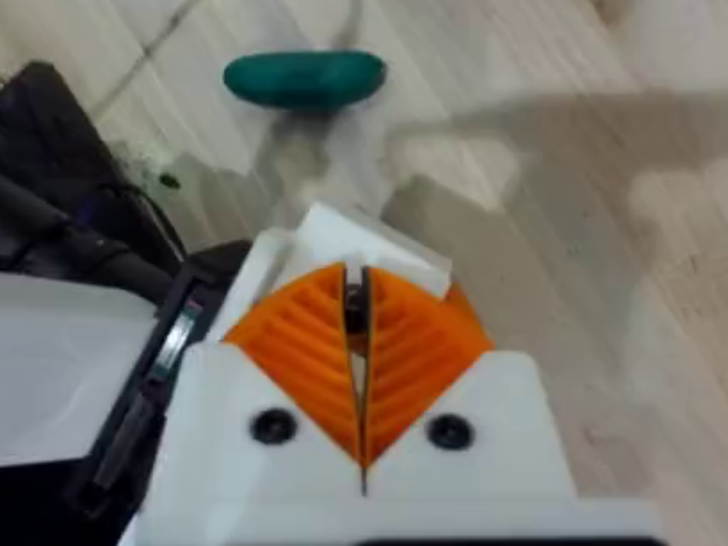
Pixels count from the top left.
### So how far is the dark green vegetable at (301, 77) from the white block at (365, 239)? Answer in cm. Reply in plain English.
The Euclidean distance from the dark green vegetable at (301, 77) to the white block at (365, 239) measures 16.3 cm.

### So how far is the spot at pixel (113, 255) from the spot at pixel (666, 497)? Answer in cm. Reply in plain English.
The Euclidean distance from the spot at pixel (113, 255) to the spot at pixel (666, 497) measures 33.2 cm.

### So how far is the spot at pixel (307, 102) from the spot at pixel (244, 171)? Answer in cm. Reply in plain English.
The Euclidean distance from the spot at pixel (307, 102) to the spot at pixel (244, 171) measures 7.0 cm.

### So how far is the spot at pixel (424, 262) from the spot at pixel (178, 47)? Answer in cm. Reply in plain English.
The Euclidean distance from the spot at pixel (424, 262) to the spot at pixel (178, 47) measures 25.8 cm.

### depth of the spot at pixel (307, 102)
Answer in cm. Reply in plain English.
The estimated depth of the spot at pixel (307, 102) from the camera is 35.2 cm.

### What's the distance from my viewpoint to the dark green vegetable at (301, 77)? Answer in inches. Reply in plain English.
The dark green vegetable at (301, 77) sits 13.5 in from the camera.

